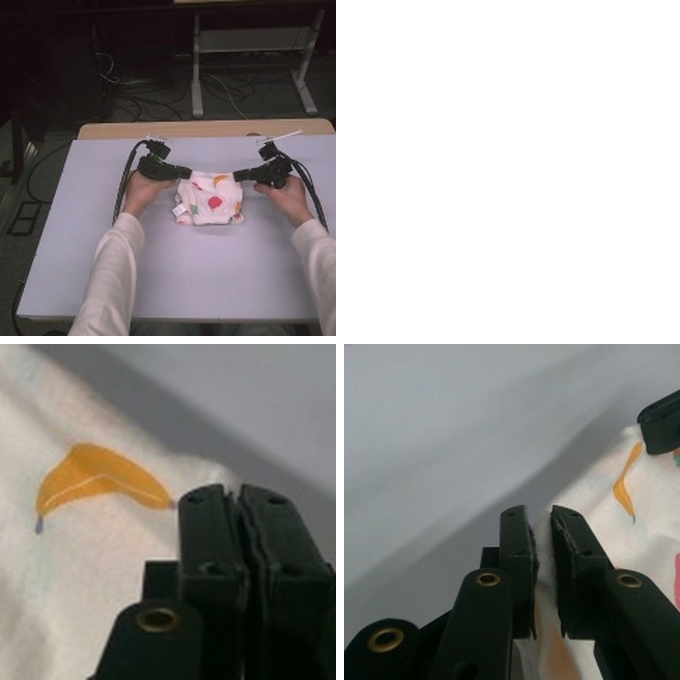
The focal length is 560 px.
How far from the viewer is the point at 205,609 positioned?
0.074 meters

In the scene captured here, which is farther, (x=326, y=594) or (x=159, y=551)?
(x=159, y=551)

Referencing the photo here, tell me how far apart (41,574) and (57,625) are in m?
0.013

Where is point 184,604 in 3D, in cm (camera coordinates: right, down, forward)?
(0.2, 1.2, 7.3)

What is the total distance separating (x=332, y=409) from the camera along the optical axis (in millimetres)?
169

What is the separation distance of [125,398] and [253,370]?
0.160 feet

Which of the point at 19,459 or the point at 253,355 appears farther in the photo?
the point at 253,355

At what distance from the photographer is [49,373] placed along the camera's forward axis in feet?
0.481

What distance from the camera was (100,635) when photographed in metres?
0.116

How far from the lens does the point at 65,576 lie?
0.124 metres

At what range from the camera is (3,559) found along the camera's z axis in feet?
0.455

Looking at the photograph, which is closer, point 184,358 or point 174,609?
point 174,609

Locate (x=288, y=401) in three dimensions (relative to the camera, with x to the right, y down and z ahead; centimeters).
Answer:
(3.9, -3.6, 17.7)

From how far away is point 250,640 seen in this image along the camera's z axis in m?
0.078

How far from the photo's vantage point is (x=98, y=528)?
118 millimetres

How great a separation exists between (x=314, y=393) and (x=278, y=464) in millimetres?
27

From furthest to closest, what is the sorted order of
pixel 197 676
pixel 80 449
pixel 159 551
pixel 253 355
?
pixel 253 355
pixel 80 449
pixel 159 551
pixel 197 676

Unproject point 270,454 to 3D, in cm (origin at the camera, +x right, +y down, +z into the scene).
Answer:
(3.2, -1.8, 17.1)

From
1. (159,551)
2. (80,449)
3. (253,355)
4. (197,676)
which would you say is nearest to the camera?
(197,676)

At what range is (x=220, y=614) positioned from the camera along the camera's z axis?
75 mm

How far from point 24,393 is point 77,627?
0.065m
